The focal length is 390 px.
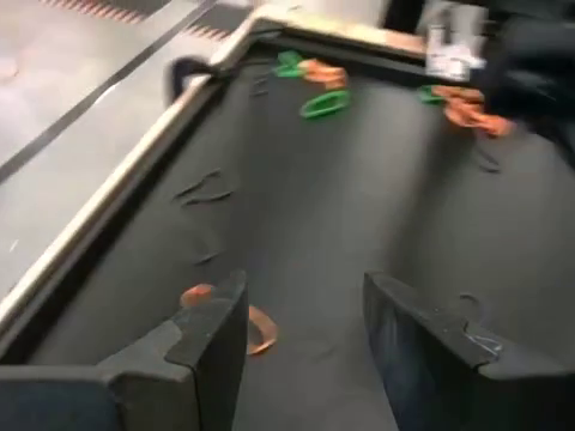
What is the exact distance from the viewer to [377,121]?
0.519m

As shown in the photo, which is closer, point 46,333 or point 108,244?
point 46,333

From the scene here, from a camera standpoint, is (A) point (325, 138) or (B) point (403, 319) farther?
(A) point (325, 138)

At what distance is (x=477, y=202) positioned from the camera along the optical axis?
0.433m

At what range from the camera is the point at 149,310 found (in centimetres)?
31.0

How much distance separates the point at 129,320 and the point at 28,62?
2328 mm

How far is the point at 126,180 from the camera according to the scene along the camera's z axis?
0.388m

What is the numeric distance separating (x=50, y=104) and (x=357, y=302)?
2.004 meters

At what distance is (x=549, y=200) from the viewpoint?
0.448 metres

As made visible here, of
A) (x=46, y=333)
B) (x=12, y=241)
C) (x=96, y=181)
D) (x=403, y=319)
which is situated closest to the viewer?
(x=403, y=319)

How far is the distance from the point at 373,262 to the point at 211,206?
0.168 metres

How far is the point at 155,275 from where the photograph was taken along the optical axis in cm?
33.1

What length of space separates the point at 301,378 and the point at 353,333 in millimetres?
58

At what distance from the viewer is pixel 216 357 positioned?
2.68 inches

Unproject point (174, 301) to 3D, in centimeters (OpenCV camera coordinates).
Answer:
(-9.4, 7.1, 31.8)

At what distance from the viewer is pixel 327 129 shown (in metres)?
0.496

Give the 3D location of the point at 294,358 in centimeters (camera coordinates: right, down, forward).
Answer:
(0.5, 11.0, 29.6)

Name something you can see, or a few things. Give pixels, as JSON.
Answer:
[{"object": "orange band", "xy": [259, 332]}]
